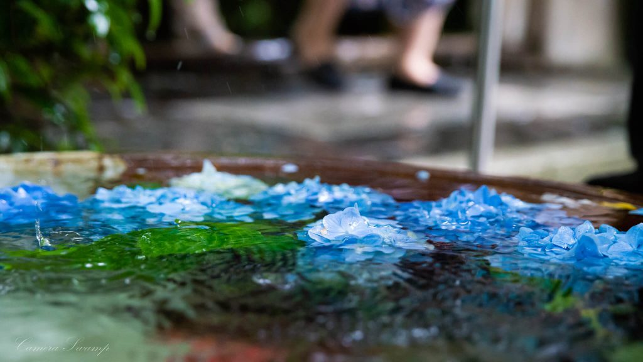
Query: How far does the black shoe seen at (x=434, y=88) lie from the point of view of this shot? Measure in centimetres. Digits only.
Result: 305
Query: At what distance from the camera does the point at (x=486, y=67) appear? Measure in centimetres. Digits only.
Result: 190
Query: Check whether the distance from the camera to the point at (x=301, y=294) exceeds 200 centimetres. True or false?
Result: False
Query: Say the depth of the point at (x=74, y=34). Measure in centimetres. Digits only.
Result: 180
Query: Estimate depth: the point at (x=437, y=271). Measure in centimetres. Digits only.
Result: 128
